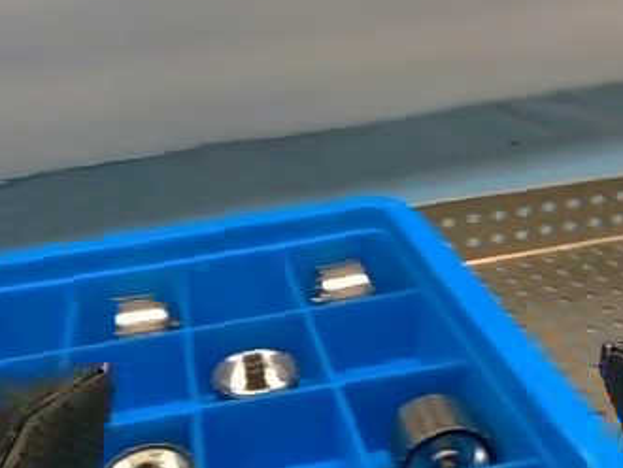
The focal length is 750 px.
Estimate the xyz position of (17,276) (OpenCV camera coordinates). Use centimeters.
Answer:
(-13.8, 2.0, 34.1)

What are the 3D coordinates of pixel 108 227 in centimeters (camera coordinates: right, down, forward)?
(-13.8, -0.4, 49.7)

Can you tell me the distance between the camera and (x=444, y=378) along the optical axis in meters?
0.271

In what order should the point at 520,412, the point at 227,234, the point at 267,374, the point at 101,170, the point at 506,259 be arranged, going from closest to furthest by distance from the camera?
the point at 520,412 < the point at 267,374 < the point at 227,234 < the point at 506,259 < the point at 101,170

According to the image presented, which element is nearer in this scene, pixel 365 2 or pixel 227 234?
pixel 227 234

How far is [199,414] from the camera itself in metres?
0.259

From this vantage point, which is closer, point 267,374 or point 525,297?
point 267,374

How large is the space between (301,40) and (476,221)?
0.906 ft

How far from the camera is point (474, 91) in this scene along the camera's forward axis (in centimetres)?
68.1

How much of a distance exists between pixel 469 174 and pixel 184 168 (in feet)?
0.725

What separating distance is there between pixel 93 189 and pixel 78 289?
238 mm

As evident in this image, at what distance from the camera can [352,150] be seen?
23.87 inches

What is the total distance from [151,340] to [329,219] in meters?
0.110

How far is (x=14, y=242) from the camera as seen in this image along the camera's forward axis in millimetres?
488

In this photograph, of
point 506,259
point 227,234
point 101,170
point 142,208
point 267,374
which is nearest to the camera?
point 267,374

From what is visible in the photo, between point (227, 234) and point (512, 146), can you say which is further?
point (512, 146)

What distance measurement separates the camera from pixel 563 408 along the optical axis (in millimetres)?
218

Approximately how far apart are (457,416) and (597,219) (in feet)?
0.778

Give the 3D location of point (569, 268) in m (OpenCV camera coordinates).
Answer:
(0.145, 0.020, 0.423)

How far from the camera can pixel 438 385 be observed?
0.271 metres

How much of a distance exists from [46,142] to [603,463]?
1.721ft

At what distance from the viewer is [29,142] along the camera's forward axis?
1.977ft

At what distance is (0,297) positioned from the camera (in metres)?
0.336
